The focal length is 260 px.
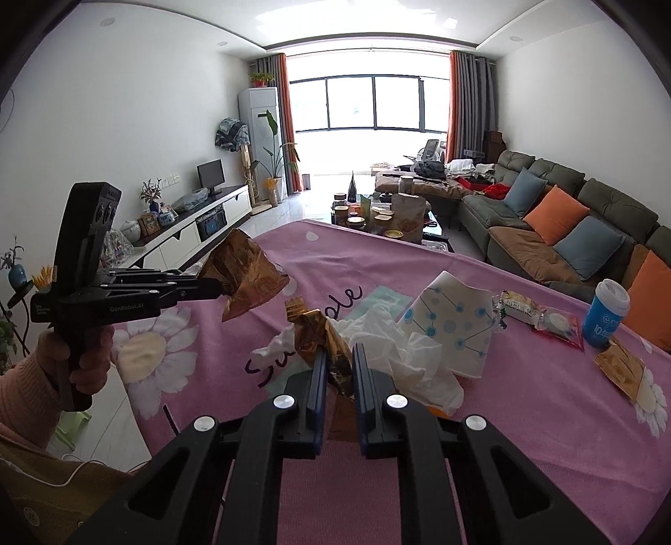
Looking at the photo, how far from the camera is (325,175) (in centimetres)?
448.4

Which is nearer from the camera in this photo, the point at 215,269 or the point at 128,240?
the point at 215,269

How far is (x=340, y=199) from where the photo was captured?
1420 mm

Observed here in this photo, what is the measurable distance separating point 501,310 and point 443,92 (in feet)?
17.270

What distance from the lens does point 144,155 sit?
4.931 ft

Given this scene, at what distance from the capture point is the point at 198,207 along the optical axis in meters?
2.093

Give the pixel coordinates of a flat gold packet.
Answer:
(620,369)

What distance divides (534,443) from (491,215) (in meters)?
1.804

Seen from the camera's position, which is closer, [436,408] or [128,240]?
[436,408]

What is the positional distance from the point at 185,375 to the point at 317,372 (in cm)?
19.3

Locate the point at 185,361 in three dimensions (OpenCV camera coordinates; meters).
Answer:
(-0.158, 0.074, 0.228)

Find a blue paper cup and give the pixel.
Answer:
(606, 315)

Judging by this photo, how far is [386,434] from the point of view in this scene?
0.063 meters

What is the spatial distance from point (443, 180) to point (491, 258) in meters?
1.358

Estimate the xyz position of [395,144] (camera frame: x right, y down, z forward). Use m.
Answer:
(1.101, -2.813, 4.294)

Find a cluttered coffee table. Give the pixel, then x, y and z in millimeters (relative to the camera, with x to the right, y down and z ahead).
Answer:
(386,218), at (203, -300, 1035)

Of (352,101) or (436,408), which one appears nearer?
(436,408)

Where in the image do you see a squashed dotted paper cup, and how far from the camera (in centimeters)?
(453,323), 19.8 centimeters

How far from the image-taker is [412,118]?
3972mm

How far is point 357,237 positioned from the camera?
446mm

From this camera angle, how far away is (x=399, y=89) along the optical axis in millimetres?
3659
